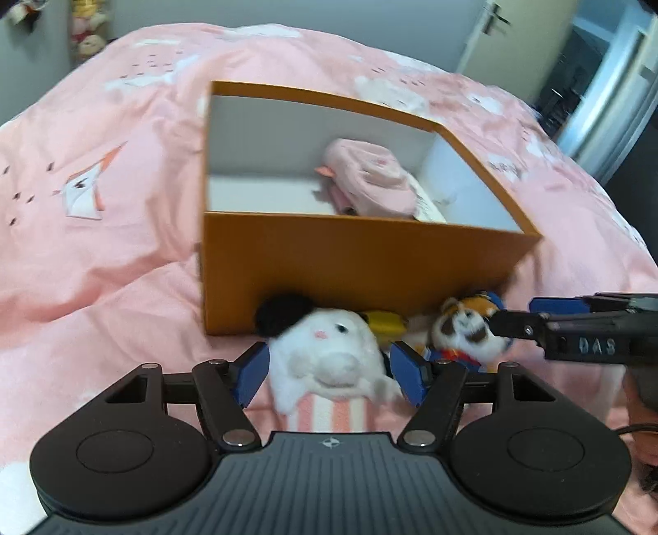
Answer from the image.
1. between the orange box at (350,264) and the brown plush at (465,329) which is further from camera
The brown plush.
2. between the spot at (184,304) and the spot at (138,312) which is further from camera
The spot at (184,304).
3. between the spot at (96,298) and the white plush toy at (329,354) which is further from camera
The spot at (96,298).
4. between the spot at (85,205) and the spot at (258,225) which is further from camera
The spot at (85,205).
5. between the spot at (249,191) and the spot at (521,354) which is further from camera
The spot at (249,191).
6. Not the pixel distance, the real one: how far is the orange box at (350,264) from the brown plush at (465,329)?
Around 11.9cm.
